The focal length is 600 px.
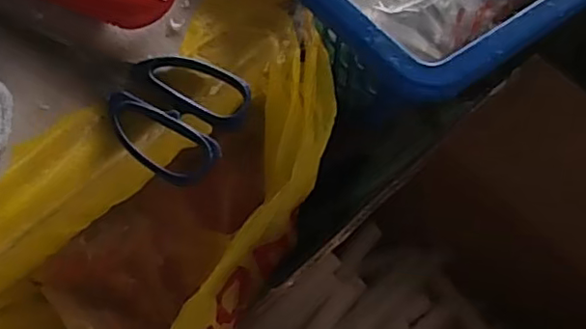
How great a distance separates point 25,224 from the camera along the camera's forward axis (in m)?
0.327

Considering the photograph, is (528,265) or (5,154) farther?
(528,265)

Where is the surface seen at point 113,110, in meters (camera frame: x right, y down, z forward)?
(-0.110, -0.033, 0.355)

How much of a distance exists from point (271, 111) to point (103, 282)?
204 millimetres

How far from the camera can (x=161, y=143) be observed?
38.8cm

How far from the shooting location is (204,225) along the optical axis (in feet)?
1.539

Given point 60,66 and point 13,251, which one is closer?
point 13,251

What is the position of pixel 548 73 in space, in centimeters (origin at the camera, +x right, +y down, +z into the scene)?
(30.3, -11.0, 79.0)

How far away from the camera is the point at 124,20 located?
379mm

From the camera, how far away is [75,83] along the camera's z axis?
363mm

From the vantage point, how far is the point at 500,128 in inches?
32.75

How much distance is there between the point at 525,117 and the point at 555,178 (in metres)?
0.082

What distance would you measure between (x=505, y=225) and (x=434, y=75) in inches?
20.55

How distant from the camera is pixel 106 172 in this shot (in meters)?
0.352

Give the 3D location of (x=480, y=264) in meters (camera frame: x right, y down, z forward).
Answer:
(0.243, 0.133, 0.856)

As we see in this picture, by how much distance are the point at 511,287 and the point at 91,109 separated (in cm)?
64.3

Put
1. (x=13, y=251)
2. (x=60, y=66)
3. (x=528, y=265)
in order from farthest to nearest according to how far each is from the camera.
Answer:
1. (x=528, y=265)
2. (x=60, y=66)
3. (x=13, y=251)

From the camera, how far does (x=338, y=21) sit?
1.264 feet

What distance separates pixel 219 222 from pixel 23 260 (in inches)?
6.67

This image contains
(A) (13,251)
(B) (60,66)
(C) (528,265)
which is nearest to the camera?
(A) (13,251)

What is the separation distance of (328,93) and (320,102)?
11mm

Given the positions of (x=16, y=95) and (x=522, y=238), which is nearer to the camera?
(x=16, y=95)

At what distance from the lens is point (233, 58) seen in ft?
1.283
